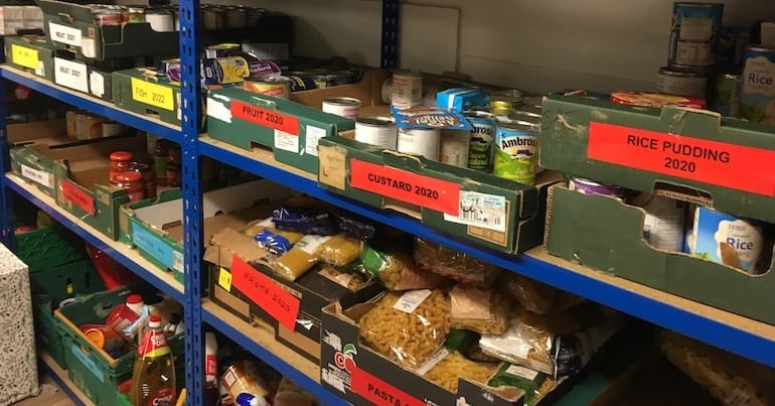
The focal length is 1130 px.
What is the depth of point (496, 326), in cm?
202.9
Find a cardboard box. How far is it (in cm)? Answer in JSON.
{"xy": [437, 192], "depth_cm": 183.5}
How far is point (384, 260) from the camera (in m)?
2.178
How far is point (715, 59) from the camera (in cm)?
196.6
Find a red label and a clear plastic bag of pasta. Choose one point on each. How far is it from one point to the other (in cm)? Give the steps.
Red label: pixel (406, 186), depth ~ 188.3 cm
Clear plastic bag of pasta: pixel (407, 325), depth ~ 206.8 cm
Difference across the image ~ 25.3 cm
Depth difference = 206.8 - 188.3 = 18.5 cm
Total distance = sqrt(difference across the image**2 + depth difference**2) = sqrt(25.3**2 + 18.5**2) = 31.3 cm
